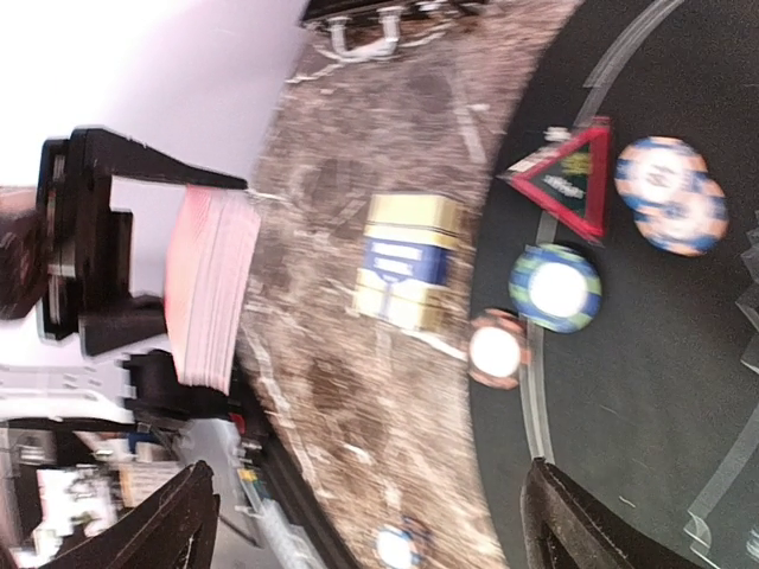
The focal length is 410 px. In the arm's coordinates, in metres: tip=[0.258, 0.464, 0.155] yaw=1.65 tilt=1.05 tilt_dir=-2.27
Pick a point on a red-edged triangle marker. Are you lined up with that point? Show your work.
Red-edged triangle marker: pixel (568, 178)
Spot straight below the gripper: (583, 421)
Error right in the picture ~ 0.008 m, ignoring height (the point only appears left of the landing spot because of the viewpoint)
Error up in the picture ~ 0.126 m
Picture right, in the arm's axes = (cos(yaw), sin(yaw)) = (cos(1.65), sin(1.65)) = (-0.079, 0.997)
Picture up, in the arm's axes = (-sin(yaw), cos(yaw)) = (-0.997, -0.079)
Move = error right * picture right + error up * picture up = 0.008 * (-0.079, 0.997) + 0.126 * (-0.997, -0.079) = (-0.126, -0.002) m
Goal = tip + move = (0.258, 0.464) + (-0.126, -0.002) = (0.132, 0.462) m
Length of the move = sqrt((-0.126)**2 + (-0.002)**2) = 0.126 m
Lined up (within 0.02 m)? 0.126 >= 0.02, so no
